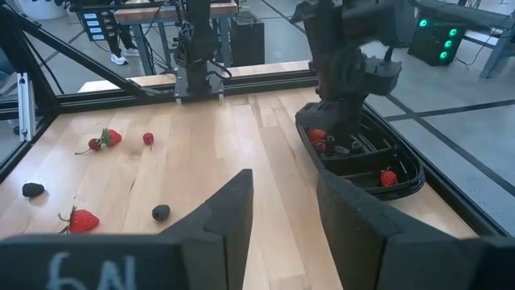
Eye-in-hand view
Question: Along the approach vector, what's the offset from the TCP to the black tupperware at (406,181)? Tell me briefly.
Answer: It's 10.0 inches.

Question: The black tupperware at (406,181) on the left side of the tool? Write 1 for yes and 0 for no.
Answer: 0

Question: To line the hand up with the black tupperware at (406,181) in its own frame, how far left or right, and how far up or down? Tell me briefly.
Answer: Shift 8.4 inches to the right and 5.3 inches down.

